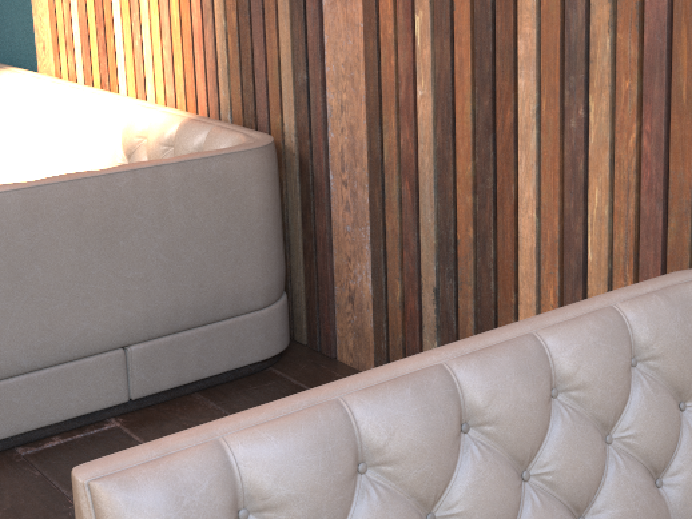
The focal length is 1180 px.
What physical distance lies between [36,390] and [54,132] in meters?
2.12

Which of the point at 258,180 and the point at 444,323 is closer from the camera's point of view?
the point at 444,323

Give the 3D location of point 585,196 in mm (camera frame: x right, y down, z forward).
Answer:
(680, -177, 3307)

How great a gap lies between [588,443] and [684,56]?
1092 mm

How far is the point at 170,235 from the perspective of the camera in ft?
13.5

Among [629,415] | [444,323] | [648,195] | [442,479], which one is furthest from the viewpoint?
[444,323]

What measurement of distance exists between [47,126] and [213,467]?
417cm

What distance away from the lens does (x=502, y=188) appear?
3575 mm

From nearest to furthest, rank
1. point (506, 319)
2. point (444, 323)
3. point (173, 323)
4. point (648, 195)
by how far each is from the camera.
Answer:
point (648, 195) → point (506, 319) → point (444, 323) → point (173, 323)

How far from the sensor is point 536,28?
10.9 ft

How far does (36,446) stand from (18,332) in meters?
0.39

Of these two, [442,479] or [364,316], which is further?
[364,316]

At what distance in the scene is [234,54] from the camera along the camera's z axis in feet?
15.6

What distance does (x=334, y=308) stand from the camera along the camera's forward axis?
4.54m

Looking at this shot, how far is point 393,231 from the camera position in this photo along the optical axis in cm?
409

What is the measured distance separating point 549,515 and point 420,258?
1.79 metres

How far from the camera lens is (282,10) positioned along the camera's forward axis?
4.38 m

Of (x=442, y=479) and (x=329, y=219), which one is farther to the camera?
(x=329, y=219)

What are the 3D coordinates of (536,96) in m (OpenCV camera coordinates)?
(0.55, -0.47, 3.38)

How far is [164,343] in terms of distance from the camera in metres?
4.21

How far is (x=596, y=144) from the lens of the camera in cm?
322

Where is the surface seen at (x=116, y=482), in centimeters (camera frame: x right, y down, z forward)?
(-35, 34, 189)

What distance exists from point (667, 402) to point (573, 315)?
28cm
